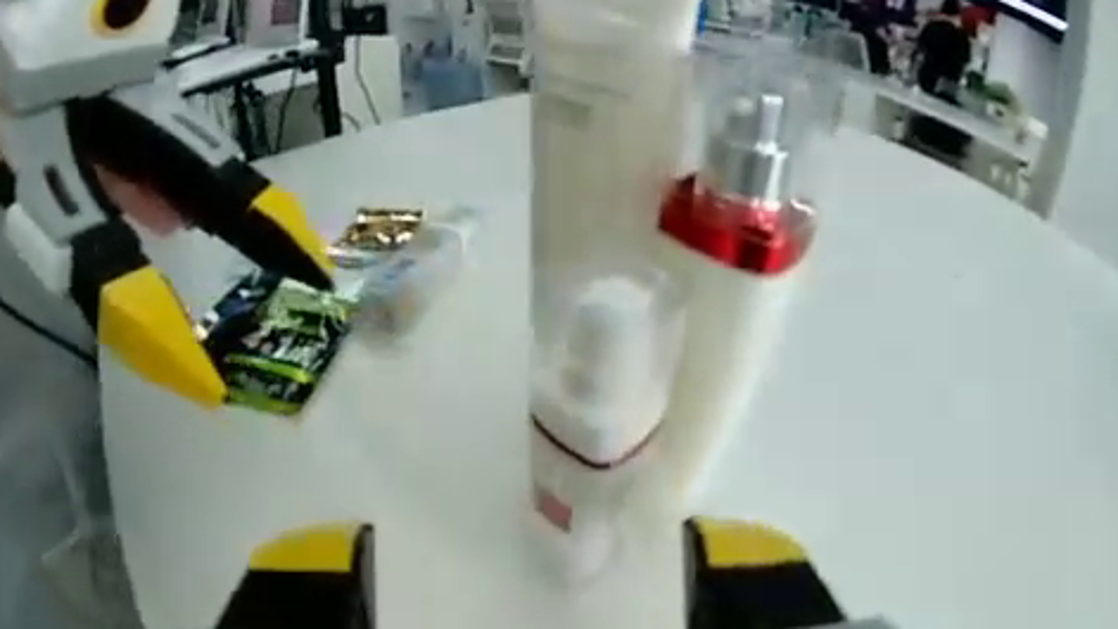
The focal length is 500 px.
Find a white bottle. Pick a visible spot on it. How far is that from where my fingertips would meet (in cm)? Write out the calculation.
Where the fingertips would meet: pixel (571, 506), depth ~ 12.8 cm
White bottle: pixel (606, 366), depth ~ 10.4 cm
Forward = object depth - fingertip depth = 10.4 - 12.8 = -2.4 cm
Right of the fingertips ~ 0.5 cm
Down from the fingertips ~ -4.2 cm
Straight-line distance = sqrt(forward**2 + right**2 + down**2) = sqrt((-2.4)**2 + 0.5**2 + (-4.2)**2) = 4.9 cm
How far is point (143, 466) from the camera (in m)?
0.184
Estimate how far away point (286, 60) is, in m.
0.545
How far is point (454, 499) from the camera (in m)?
0.190
